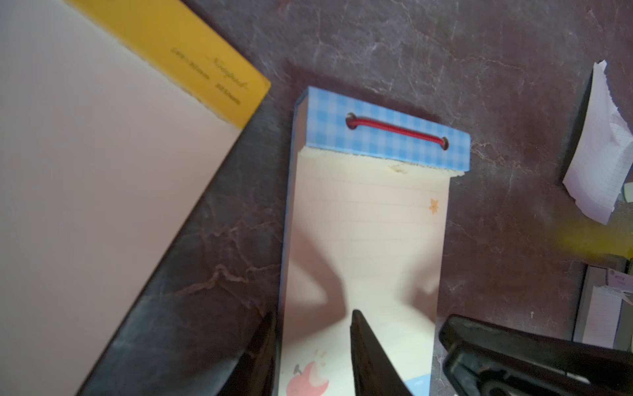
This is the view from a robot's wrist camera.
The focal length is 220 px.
camera to the page at 368,208 distance pls
Give it in metres. No need to be exact. Answer: 0.10 m
Determine the vertical component, in the gripper camera image, of the page at 368,208's offset from the gripper's pointing line. Give it in metres. No need to be exact. Answer: up by 0.04 m
gripper to the page at 368,208: go left or go right? Answer: right
